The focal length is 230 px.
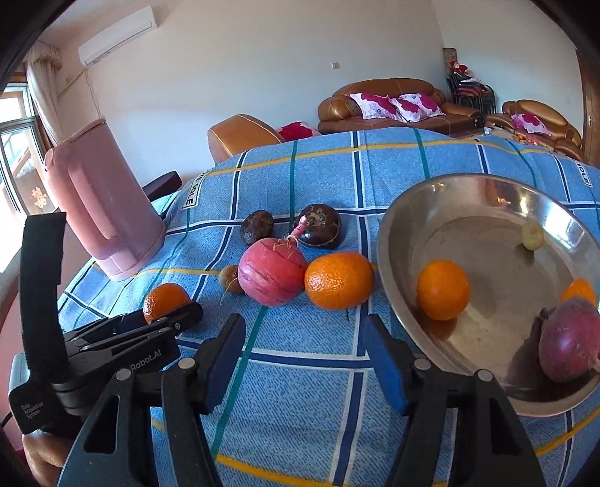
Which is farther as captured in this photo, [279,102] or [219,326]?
[279,102]

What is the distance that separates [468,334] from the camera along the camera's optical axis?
0.117 metres

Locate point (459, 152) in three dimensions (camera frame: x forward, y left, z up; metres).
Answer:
(0.197, -0.178, 0.120)

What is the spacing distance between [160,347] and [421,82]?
3680mm

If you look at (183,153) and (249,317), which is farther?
(183,153)

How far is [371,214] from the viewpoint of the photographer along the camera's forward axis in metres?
0.230

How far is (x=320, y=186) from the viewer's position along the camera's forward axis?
9.99 inches

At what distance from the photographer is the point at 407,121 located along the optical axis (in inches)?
72.14

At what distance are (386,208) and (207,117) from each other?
7.465 ft

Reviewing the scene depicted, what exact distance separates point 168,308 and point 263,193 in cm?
17.6

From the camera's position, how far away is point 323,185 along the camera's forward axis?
25.3 cm

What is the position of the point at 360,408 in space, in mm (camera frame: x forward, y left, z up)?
(104, -32, -83)

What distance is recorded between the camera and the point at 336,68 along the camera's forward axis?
196.2 cm

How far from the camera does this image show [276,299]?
6.19 inches

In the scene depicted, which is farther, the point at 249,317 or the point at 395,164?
the point at 395,164

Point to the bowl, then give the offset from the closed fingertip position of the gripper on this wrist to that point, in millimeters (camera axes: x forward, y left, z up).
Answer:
(398, 262), offset (21, -65, 33)

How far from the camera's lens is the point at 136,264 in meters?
0.276

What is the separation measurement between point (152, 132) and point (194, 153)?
0.511 m
